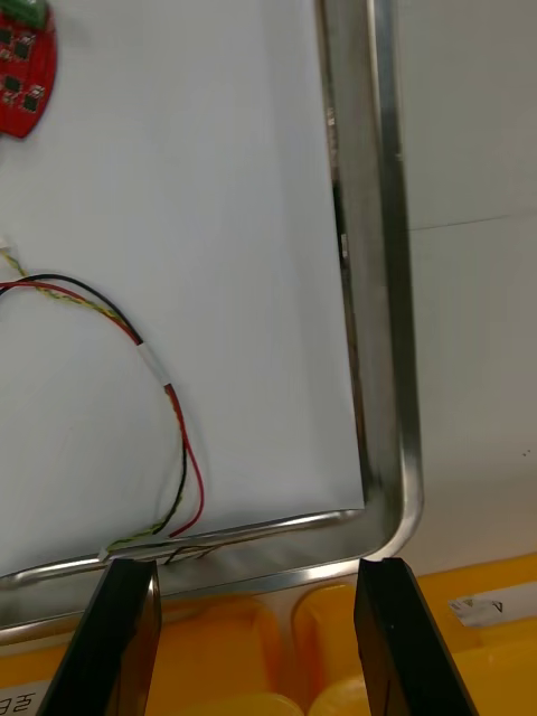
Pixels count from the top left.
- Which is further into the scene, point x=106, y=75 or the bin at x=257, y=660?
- The bin at x=257, y=660
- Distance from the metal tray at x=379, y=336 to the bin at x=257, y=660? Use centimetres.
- 17.9 centimetres
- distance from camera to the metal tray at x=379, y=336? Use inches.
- 8.2 inches
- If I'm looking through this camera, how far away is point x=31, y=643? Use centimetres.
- 25.5 centimetres
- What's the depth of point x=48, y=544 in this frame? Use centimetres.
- 24.0 centimetres
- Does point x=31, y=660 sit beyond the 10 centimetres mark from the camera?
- Yes
